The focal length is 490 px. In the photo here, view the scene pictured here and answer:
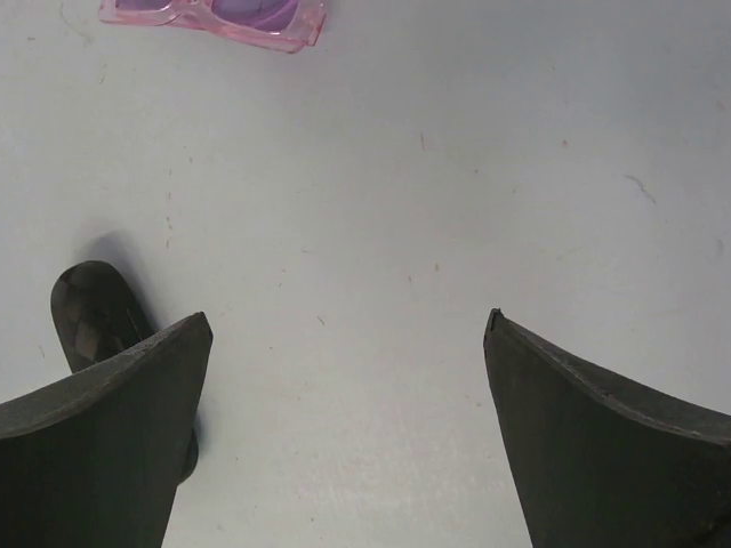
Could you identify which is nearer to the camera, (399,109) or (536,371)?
(536,371)

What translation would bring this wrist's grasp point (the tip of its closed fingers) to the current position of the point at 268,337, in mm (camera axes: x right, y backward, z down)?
(-53, -152, 22)

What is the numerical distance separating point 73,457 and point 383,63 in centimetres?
23.9

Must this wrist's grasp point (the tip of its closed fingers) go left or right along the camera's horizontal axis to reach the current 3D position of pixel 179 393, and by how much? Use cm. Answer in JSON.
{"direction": "left", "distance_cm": 4.1}

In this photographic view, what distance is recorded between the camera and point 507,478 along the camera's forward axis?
0.857 feet

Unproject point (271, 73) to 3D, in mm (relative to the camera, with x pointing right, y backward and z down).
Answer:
(-55, -283, -116)

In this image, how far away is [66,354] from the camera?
1.048 ft

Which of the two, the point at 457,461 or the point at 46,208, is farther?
the point at 46,208

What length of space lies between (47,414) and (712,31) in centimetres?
27.2

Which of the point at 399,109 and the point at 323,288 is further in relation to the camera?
the point at 323,288

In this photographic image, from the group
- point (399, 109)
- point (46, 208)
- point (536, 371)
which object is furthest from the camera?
point (46, 208)

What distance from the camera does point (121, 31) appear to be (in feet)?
1.039

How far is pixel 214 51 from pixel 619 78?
22.3 cm

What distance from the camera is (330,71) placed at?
0.271 m

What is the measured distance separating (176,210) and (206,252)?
35 mm

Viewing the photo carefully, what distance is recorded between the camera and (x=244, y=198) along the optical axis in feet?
0.975

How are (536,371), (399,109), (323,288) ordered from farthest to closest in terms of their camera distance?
(323,288), (399,109), (536,371)

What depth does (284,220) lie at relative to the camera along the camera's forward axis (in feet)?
0.951

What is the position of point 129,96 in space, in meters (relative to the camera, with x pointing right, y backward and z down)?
(-0.156, -0.319, -0.118)

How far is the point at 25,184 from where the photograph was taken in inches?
14.20

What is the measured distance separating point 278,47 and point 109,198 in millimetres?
159

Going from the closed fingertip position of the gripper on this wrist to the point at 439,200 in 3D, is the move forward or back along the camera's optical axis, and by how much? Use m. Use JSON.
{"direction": "forward", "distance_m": 0.109}

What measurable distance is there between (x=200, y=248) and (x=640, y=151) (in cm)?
24.9

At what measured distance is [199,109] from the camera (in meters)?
0.302

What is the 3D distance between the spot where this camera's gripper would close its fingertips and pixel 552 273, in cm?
13.7

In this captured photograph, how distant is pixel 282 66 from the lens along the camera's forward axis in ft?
0.920

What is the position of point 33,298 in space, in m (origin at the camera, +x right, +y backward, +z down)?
(-0.256, -0.369, 0.019)
